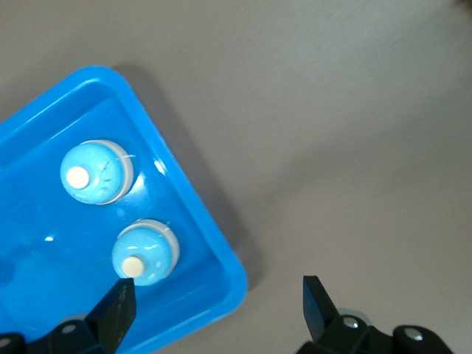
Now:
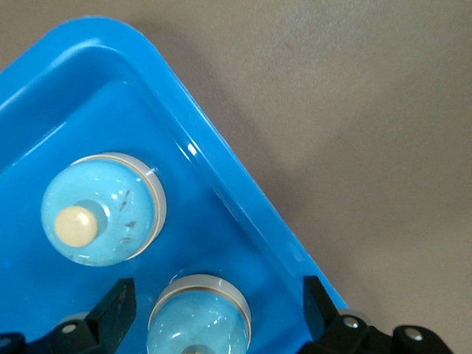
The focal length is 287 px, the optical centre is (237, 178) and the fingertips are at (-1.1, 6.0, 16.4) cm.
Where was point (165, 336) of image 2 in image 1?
[123, 247]
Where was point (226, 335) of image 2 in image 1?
[158, 254]
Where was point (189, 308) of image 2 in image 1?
[140, 235]
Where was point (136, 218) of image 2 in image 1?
[111, 177]
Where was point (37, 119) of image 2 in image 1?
[62, 117]
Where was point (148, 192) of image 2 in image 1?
[121, 164]
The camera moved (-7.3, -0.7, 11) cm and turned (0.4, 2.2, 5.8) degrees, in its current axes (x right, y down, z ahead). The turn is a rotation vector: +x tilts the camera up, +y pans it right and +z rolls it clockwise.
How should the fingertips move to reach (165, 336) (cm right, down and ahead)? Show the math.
In image 1: (123, 247)
Lens distortion: small
Without the rotation = (123, 247) rotated by (-0.4, -2.2, -5.8) degrees = (118, 262)
Shift in y = 262 - 336 = -74 px
Pixels from centre = 262 - 178 = 84 px
Depth = (focal length * move down - pixels from centre * move ahead) / shift = (287 * (-0.7) - 84 * 11) / (-74) = (-200.9 - 924) / (-74) = -1124.9 / (-74) = 15.2 cm
Right of the camera ≈ -3.9 cm
Down from the camera ≈ 8.6 cm
From the fingertips = (right, down, depth) - fingertips = (-3.9, 8.6, 15.2) - (-1.1, 6.0, 16.4) = (-2.8, 2.6, -1.2) cm
Would closing now pinch that exact spot? no
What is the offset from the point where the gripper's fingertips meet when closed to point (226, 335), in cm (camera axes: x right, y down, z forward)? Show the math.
In image 1: (158, 254)
Lens distortion: small
Without the rotation = (158, 254) rotated by (-0.4, -2.2, -5.8) degrees = (154, 265)
Shift in x = 154 - 226 = -72 px
Pixels from centre = 154 - 237 = -83 px
Depth = (focal length * move right - pixels from centre * move ahead) / shift = (287 * (-7.3) - (-83) * 11) / (-72) = (-2095.1 - (-913)) / (-72) = -1182.1 / (-72) = 16.4 cm
Right of the camera = (x - centre x) * depth / focal length = (226 - 237) * 16.4 / 287 = -0.6 cm
Down from the camera = (y - centre y) * depth / focal length = (335 - 178) * 16.4 / 287 = 9.0 cm
From the fingertips = (right, down, depth) - fingertips = (-0.6, 9.0, 16.4) - (-1.1, 6.0, 16.4) = (0.5, 3.0, 0.0) cm
Would closing now pinch that exact spot? no
